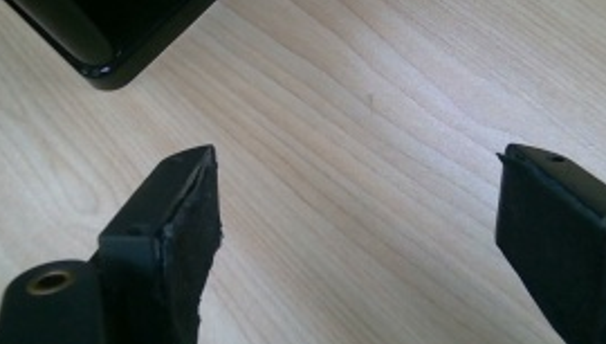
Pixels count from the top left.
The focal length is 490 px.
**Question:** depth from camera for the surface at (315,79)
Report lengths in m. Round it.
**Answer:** I'd say 0.20 metres.

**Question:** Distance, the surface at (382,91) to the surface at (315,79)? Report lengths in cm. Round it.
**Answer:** Approximately 3 centimetres.

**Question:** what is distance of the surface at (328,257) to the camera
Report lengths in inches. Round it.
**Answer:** It's 7 inches away.

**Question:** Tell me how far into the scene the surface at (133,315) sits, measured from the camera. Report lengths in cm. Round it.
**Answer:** I'd say 7 centimetres.

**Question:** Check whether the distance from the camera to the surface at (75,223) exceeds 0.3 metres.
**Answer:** no

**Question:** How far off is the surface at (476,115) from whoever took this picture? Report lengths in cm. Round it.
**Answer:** About 19 centimetres from the camera.

